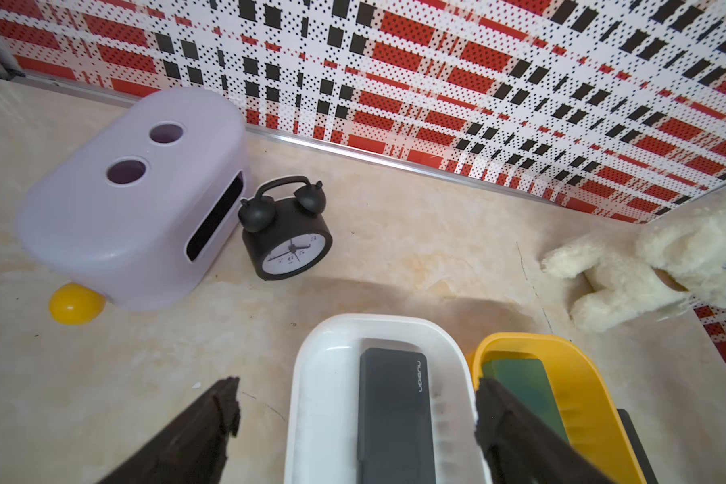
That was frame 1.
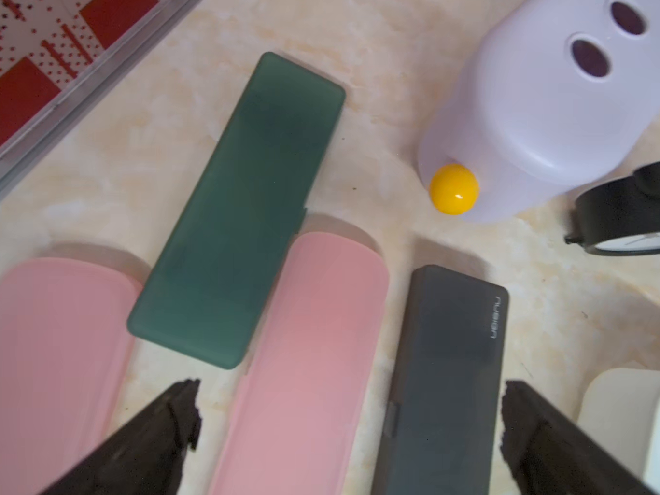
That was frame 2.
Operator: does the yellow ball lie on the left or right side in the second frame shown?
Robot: right
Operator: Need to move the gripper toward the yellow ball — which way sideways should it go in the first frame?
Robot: left
